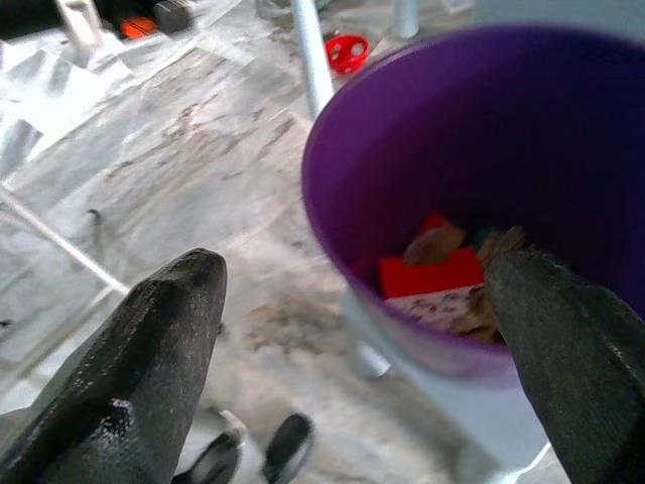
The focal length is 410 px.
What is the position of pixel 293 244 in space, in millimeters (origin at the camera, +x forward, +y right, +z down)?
(968, -68, 15)

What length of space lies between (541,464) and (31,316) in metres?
1.154

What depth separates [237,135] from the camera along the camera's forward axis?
121.6 centimetres

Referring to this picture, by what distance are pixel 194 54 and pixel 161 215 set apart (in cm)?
73.2

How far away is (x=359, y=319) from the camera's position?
0.547m

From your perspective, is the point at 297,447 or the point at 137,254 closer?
the point at 297,447

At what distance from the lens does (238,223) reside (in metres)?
1.041

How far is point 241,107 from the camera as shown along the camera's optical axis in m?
1.284

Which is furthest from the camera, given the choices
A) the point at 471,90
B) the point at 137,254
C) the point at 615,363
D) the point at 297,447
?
the point at 137,254

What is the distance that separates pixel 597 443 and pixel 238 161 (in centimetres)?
115.6

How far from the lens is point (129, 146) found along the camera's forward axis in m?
1.302

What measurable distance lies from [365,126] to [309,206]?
0.111 m

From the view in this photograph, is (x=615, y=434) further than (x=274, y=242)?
No

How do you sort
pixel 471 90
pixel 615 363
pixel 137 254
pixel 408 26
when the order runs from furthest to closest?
pixel 408 26, pixel 137 254, pixel 471 90, pixel 615 363

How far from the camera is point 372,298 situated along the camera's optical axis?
0.262 meters

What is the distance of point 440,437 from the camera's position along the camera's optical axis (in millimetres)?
686

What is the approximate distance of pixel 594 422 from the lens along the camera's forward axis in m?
0.066

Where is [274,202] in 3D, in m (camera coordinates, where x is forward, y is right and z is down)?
(1.052, -0.123, -0.093)

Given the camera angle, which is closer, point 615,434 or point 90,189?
point 615,434

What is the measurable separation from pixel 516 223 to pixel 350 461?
1.617 feet

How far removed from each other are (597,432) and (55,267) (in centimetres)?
127.4

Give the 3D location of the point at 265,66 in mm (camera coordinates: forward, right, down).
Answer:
(1373, -192, -580)

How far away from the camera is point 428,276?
0.474 metres
